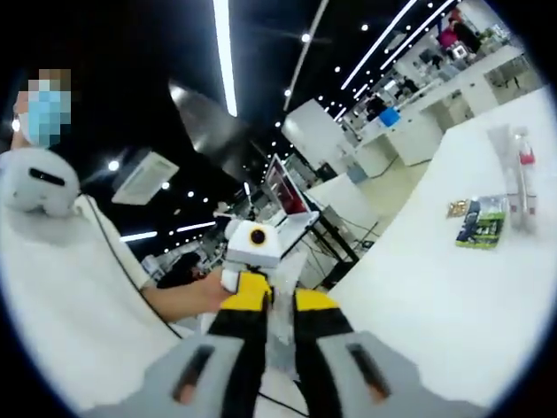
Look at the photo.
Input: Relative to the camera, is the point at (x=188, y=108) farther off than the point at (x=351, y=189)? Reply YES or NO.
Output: NO
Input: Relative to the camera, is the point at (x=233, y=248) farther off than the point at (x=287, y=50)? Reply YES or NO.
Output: NO
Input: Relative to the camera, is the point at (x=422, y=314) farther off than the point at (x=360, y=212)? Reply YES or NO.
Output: NO
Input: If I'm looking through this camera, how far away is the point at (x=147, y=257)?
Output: approximately 4.26 meters
